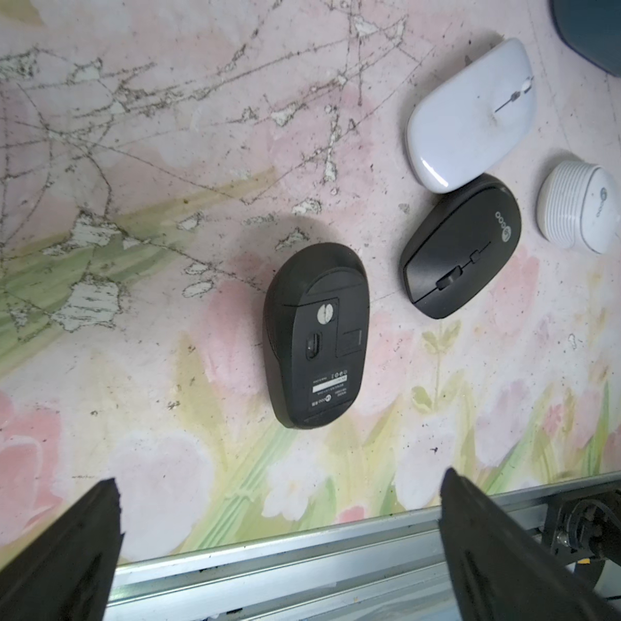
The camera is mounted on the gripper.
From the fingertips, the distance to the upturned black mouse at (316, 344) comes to 87mm.
